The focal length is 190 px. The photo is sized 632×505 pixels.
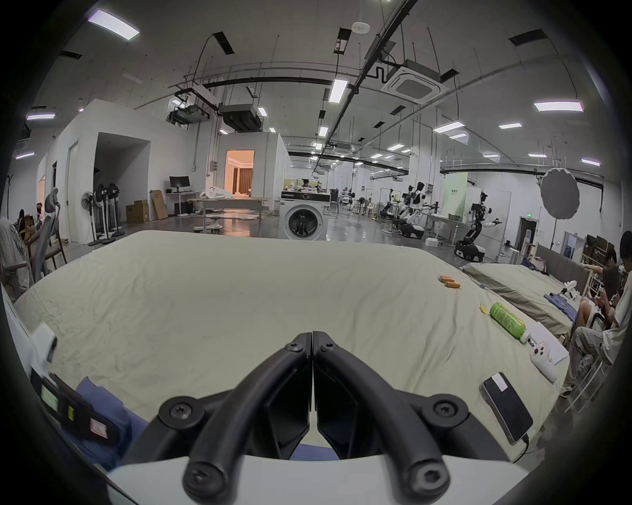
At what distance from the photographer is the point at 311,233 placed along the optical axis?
2323 millimetres

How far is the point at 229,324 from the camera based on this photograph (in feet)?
1.173

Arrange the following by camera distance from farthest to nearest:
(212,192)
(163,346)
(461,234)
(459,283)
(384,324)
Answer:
(461,234), (212,192), (459,283), (384,324), (163,346)

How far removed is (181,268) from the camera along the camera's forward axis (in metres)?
0.563

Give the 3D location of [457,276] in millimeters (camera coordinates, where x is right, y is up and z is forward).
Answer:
(690, -113, 743)

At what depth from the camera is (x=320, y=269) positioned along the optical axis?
2.248ft

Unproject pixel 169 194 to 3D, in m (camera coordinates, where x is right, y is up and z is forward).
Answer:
(-4.560, 1.822, 4.478)

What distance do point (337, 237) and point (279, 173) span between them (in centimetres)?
466.3

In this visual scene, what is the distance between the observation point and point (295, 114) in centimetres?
758.7

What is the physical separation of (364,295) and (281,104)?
9.499 meters

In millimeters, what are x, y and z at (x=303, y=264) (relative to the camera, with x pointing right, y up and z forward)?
(-49, -46, 714)

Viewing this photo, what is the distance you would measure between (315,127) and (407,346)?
991.5 cm

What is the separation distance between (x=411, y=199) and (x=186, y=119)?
774.0cm

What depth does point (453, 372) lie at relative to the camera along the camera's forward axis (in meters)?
0.246

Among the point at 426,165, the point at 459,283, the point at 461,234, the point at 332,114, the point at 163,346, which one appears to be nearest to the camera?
the point at 163,346

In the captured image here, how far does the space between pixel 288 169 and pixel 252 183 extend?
2.140m

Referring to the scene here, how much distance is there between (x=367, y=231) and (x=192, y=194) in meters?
5.943

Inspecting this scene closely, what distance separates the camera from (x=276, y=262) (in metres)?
0.720

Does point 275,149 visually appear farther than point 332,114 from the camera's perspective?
No

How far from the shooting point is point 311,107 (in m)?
7.051

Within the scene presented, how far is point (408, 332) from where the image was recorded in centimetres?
37.5

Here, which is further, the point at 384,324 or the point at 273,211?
the point at 273,211

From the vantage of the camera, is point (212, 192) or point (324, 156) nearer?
point (212, 192)
